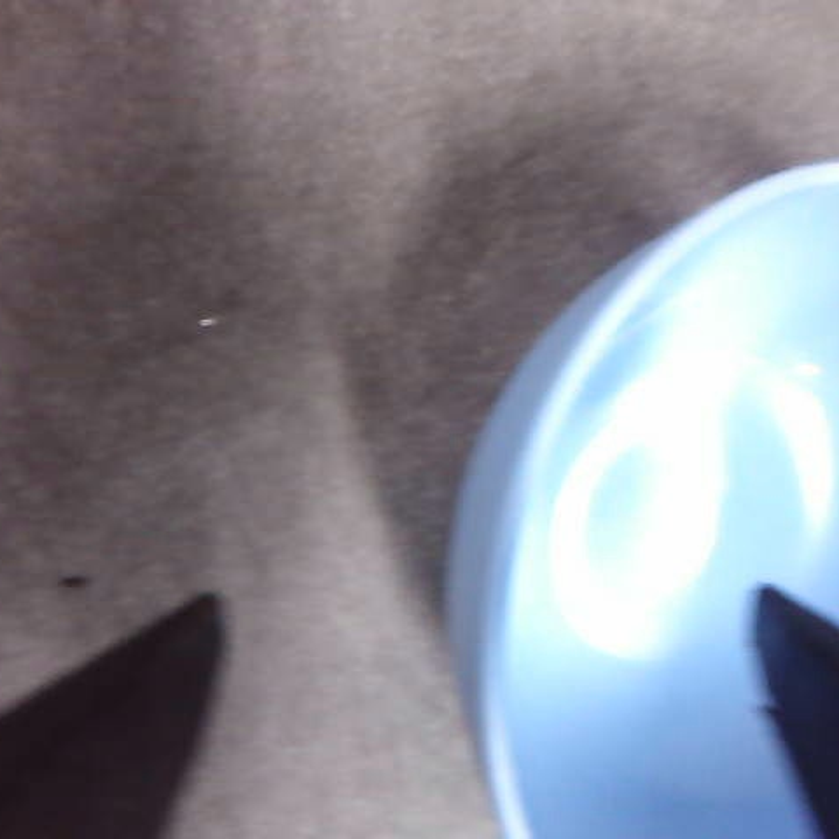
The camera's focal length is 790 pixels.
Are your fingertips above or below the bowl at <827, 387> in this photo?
below
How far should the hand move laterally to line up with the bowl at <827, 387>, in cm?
right 7.1 cm
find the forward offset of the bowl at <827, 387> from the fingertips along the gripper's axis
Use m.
about 0.058 m
